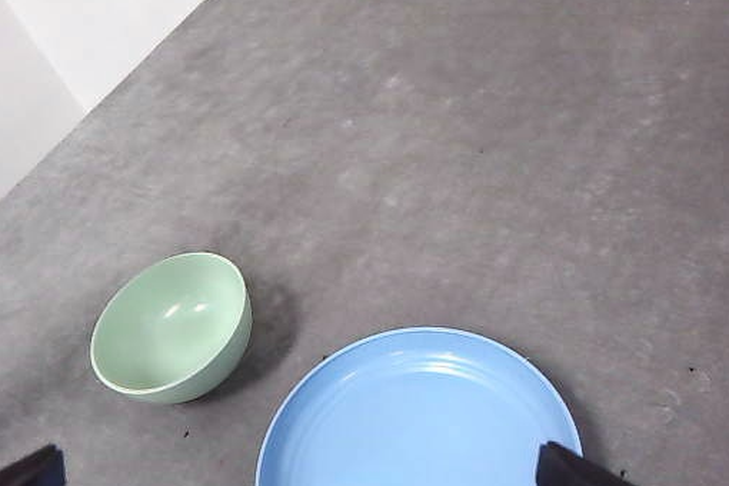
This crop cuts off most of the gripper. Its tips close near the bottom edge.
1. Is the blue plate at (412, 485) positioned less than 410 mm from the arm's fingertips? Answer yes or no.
Yes.
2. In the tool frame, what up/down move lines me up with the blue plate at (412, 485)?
177 mm down.
